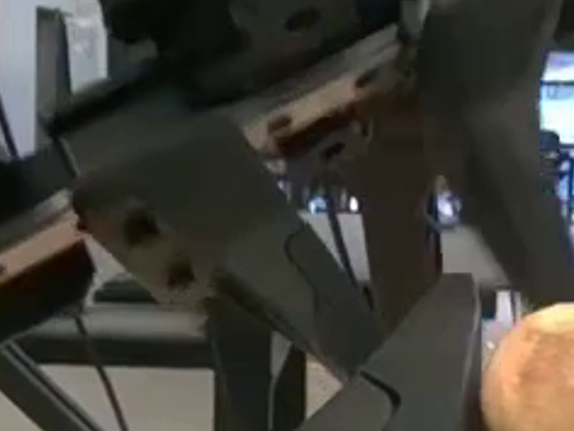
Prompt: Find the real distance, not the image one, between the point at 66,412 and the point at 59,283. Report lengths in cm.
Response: About 43.7 centimetres

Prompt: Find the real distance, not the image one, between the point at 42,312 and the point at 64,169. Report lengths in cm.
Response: About 4.2 centimetres

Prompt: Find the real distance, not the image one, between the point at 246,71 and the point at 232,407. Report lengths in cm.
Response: About 98.1 centimetres

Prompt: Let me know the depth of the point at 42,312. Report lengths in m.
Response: About 0.179 metres

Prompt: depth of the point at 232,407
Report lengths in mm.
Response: About 1086 millimetres

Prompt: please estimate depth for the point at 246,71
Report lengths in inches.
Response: About 5.7 inches

